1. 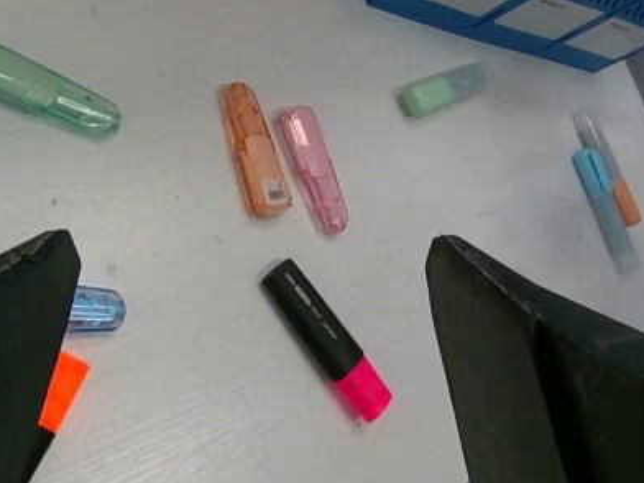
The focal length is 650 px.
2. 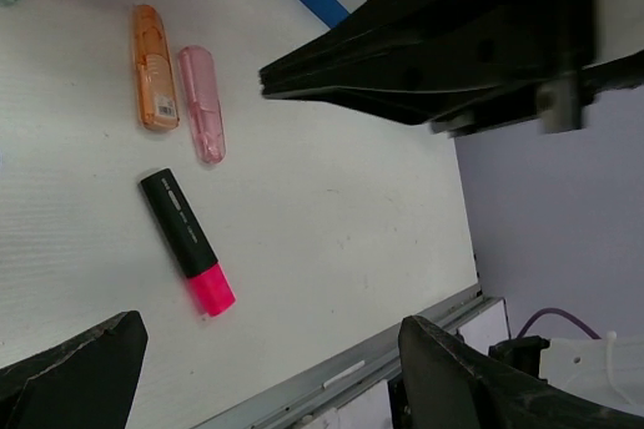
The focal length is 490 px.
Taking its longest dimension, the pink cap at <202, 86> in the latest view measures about 87mm.
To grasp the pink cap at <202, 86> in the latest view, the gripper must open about 24mm.
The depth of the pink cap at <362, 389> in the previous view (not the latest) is 374mm.
